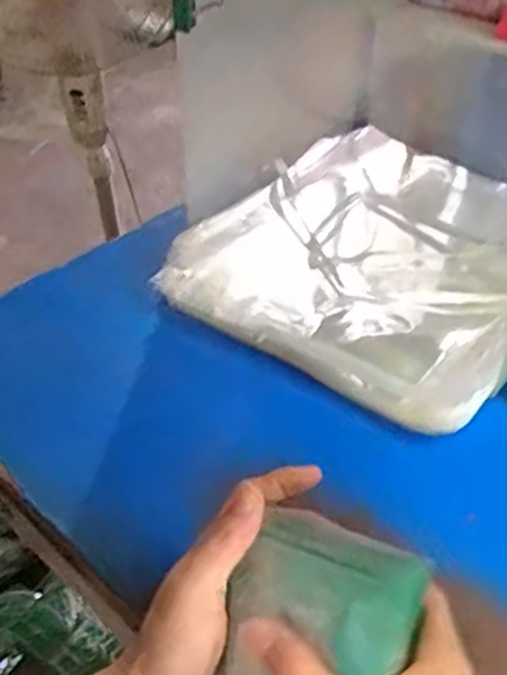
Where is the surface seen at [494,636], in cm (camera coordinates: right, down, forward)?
(15.8, 19.7, 45.9)

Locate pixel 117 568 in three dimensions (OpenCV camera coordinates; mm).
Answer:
(-104, 181, 553)

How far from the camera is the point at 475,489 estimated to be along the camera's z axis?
55.0cm

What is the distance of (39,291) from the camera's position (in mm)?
717

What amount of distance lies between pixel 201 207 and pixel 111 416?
282 millimetres

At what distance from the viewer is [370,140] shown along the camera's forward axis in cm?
88.3

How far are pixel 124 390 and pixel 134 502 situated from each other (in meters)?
0.11

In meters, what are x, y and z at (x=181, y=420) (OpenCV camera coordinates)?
(-0.060, 0.073, 0.615)

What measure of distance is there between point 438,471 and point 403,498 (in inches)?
1.51

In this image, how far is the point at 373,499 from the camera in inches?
21.51

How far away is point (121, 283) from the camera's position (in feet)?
2.34

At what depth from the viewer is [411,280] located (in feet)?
2.26

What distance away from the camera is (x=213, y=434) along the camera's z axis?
60.1cm

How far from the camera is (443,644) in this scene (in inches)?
12.86

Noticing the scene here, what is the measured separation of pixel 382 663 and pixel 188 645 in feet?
0.30

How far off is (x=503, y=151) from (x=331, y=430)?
1.382 ft

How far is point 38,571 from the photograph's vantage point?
1186 mm

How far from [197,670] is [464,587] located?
0.739 ft
